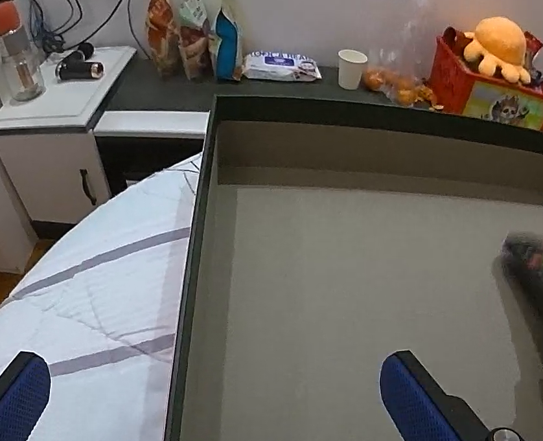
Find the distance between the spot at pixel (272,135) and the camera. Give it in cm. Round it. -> 25 cm
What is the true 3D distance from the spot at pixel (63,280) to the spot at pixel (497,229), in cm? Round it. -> 29 cm
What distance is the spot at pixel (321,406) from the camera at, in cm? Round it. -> 17 cm
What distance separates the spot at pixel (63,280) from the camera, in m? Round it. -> 0.20 m
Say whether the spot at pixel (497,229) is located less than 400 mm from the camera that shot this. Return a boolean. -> True
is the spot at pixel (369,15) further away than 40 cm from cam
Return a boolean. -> True
